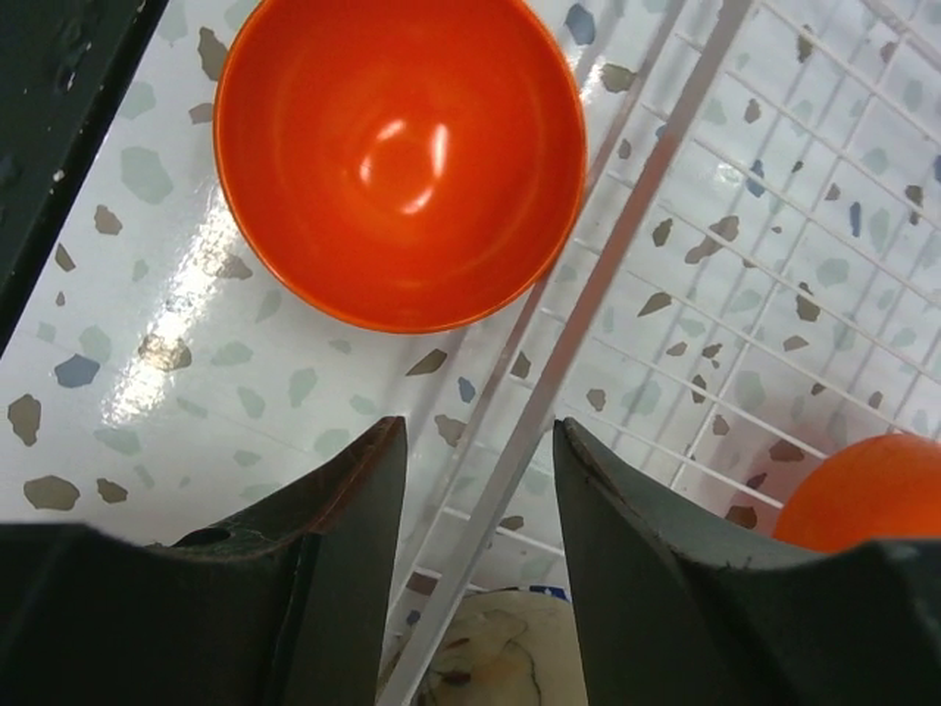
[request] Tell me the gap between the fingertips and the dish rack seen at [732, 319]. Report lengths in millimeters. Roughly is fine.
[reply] Approximately 173 mm.
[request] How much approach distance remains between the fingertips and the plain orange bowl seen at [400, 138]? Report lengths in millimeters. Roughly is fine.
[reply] The plain orange bowl seen at [400, 138]: 116 mm.
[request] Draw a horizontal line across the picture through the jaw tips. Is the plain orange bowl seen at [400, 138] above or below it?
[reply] In the picture, the plain orange bowl seen at [400, 138] is above the jaw tips.
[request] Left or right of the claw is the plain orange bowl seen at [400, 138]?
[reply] Left, no doubt.
